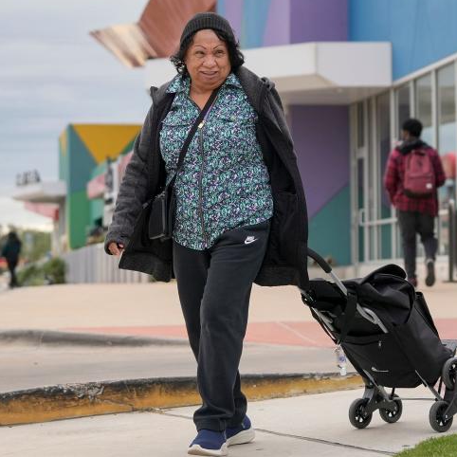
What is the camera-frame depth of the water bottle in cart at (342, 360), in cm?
649.2
